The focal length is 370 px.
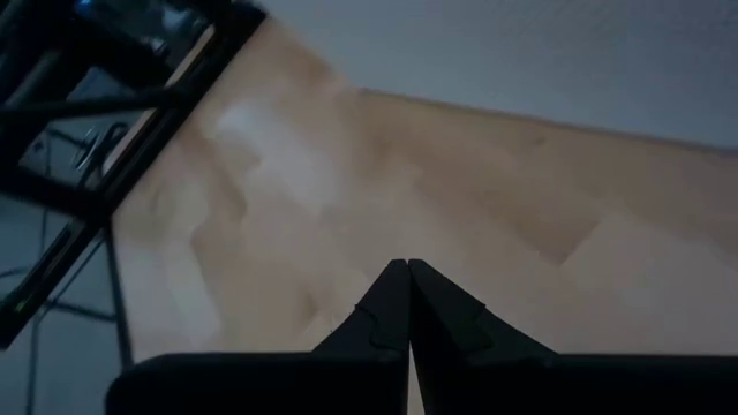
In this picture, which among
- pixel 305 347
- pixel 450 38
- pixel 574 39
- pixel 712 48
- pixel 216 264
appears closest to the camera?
pixel 712 48

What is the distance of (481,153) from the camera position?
0.259 metres

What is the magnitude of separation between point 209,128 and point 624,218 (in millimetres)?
490

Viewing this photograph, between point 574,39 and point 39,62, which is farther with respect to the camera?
point 39,62

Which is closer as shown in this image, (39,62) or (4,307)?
(4,307)

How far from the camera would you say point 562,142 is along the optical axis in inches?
9.09

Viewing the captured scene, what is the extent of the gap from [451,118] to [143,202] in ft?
1.530

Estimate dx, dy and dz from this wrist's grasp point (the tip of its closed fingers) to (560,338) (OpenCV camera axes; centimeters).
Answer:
(8.6, 4.7, 8.1)

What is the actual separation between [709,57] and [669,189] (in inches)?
3.02

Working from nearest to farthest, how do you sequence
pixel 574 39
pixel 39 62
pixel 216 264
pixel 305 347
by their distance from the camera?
pixel 574 39 < pixel 305 347 < pixel 216 264 < pixel 39 62

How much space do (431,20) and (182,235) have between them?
372mm

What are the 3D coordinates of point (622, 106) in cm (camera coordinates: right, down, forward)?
(12.7, -5.3, 18.8)

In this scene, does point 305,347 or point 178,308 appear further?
point 178,308

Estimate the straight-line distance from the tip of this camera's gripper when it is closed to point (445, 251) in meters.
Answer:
0.141

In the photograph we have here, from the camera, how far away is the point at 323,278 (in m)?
0.293

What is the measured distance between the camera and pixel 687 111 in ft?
0.550

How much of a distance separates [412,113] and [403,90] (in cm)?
2.0

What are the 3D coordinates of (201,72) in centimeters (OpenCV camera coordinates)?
(-25.6, -20.8, 55.8)

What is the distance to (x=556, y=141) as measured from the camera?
0.233m

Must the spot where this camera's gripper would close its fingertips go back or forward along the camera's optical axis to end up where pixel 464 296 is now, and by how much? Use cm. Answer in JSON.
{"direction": "back", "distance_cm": 3.1}

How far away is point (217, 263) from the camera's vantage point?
1.239 ft

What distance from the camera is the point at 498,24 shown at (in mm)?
175

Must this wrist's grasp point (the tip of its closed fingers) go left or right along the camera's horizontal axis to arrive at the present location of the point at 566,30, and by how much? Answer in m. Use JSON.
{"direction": "right", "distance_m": 0.072}

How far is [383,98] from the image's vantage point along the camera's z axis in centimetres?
33.8

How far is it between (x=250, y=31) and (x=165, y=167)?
24.0cm

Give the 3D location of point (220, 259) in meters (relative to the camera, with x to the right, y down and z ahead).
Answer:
(-0.152, 0.050, 0.376)

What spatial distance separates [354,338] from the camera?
61mm
